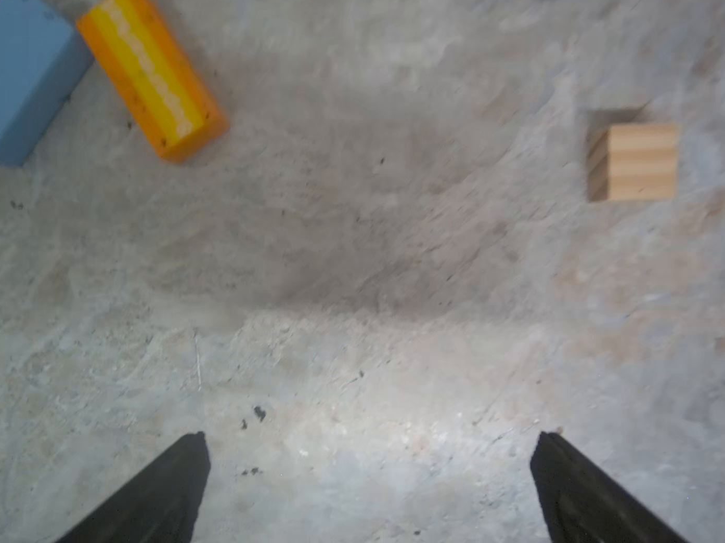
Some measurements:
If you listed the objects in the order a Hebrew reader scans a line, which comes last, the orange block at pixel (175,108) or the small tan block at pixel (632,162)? the orange block
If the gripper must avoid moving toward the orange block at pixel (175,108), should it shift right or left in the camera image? right
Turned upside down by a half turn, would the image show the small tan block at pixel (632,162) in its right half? no
